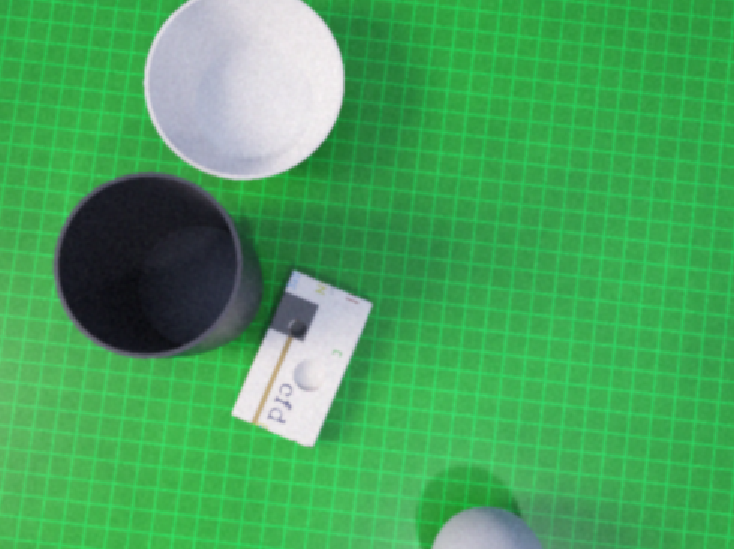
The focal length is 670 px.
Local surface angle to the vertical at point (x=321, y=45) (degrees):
27
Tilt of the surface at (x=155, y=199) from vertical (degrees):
2
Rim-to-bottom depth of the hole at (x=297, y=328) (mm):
8
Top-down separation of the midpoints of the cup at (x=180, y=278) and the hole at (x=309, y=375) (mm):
78
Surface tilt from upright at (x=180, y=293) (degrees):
90
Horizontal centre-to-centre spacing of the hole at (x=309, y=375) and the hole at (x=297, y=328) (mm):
26
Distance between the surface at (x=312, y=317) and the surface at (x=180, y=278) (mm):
77
